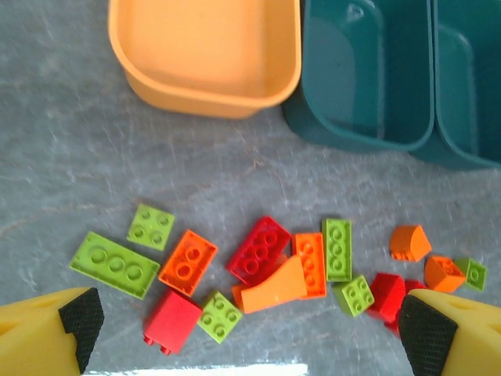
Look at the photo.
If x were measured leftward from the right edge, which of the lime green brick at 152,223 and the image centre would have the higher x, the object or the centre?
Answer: the object
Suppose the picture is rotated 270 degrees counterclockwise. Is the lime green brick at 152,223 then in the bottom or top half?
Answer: top
